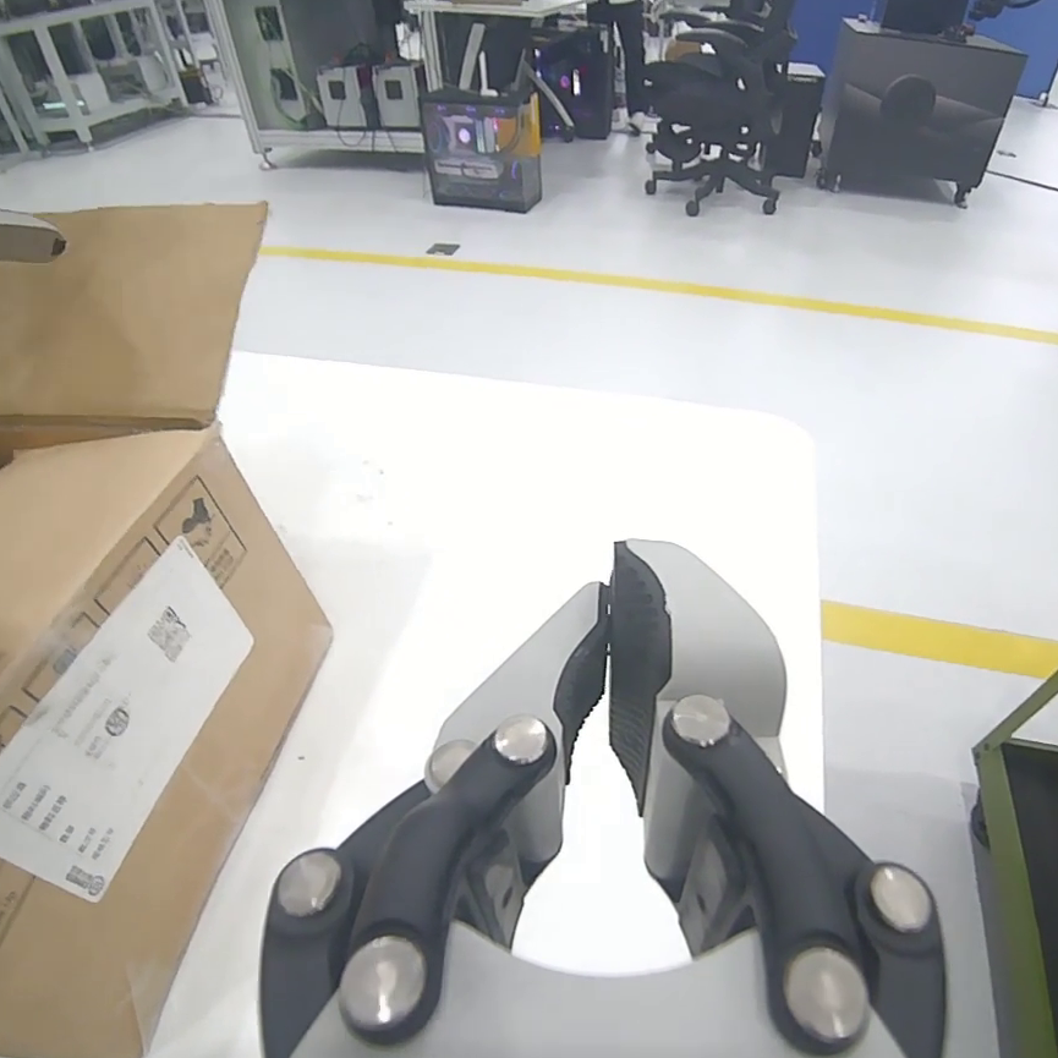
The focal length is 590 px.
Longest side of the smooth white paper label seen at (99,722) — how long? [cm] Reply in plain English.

It's about 13.3 centimeters long.

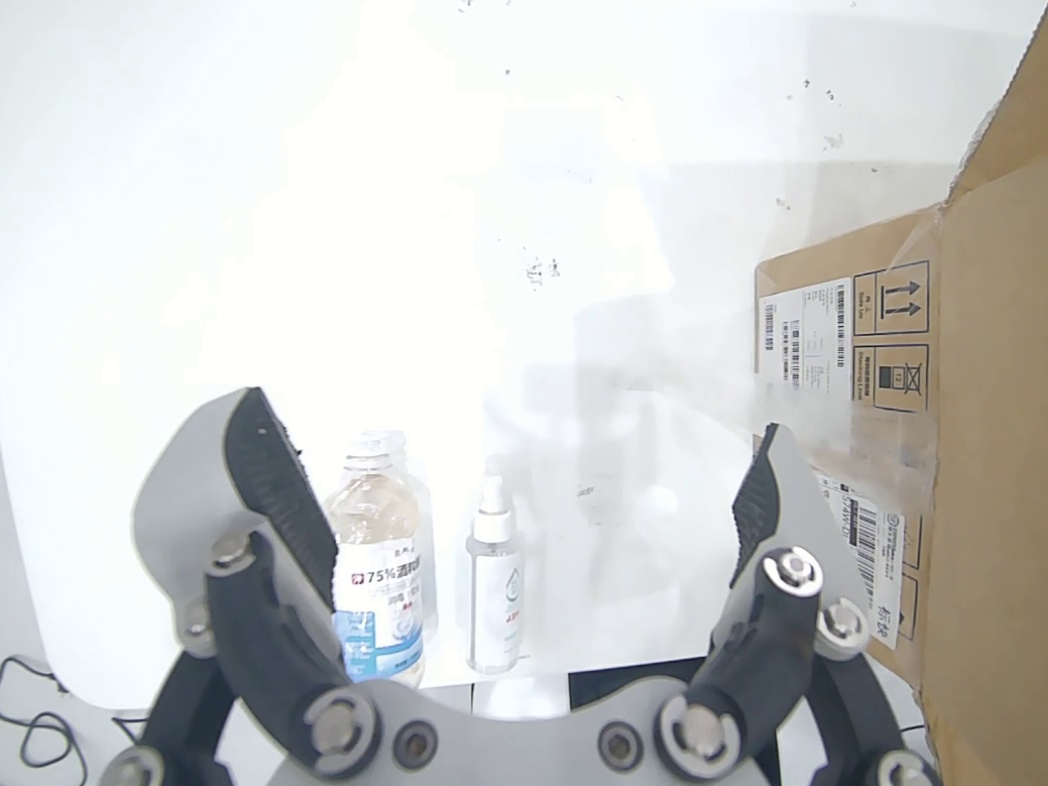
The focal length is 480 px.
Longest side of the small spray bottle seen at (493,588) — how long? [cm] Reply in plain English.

It's about 15.4 centimeters long.

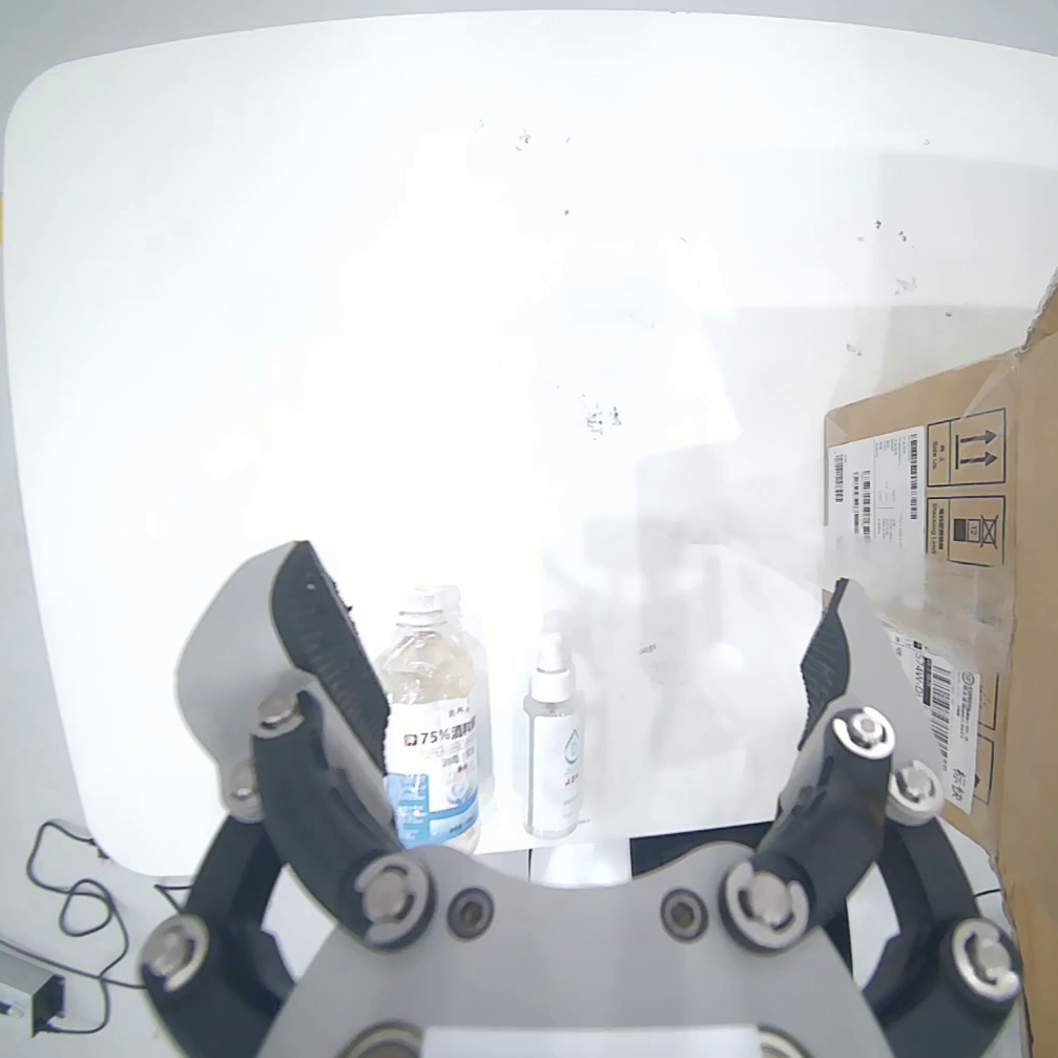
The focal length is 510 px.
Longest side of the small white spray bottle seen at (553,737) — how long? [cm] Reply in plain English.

It's about 15.3 centimeters long.

